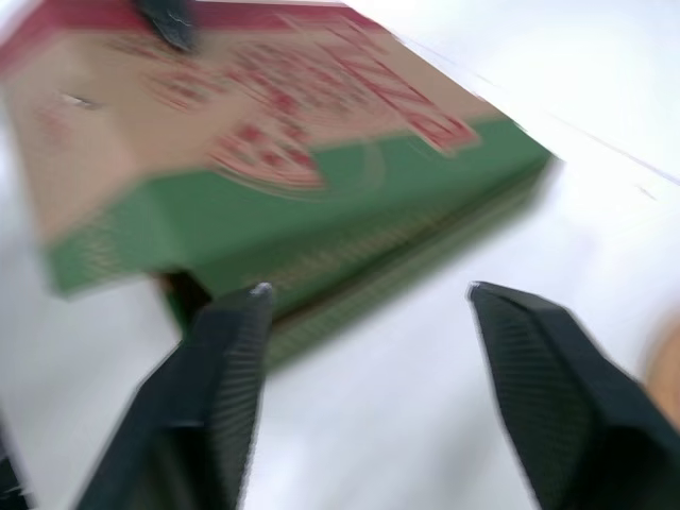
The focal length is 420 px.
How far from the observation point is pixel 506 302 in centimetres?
8.5

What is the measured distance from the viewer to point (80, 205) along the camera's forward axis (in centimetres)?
14.6

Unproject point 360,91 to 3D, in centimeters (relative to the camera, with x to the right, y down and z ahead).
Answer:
(1.1, -9.2, 23.3)

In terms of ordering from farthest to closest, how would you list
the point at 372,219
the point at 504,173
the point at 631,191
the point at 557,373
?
the point at 631,191 → the point at 504,173 → the point at 372,219 → the point at 557,373

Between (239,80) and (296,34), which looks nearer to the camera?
(239,80)

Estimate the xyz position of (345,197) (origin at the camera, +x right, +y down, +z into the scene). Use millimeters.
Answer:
(2, -23, 164)

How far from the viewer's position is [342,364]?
0.209m

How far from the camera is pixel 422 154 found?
199mm

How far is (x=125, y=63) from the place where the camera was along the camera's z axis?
7.79 inches

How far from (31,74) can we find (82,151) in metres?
0.069

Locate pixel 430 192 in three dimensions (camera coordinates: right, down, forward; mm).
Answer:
(39, -27, 180)

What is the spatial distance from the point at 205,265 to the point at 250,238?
18 millimetres

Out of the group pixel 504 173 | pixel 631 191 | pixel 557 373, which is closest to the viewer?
pixel 557 373

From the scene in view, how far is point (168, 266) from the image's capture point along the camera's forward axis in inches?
4.98

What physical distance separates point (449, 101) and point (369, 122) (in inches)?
2.68

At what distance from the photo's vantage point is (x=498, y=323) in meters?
0.090

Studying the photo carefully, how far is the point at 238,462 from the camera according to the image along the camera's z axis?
74 mm

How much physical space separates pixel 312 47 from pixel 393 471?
9.46 inches

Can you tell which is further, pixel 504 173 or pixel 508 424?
pixel 504 173

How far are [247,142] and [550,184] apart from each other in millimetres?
201

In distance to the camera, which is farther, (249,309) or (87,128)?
(87,128)

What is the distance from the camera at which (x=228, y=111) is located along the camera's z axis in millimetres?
190

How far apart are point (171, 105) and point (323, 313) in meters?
0.114
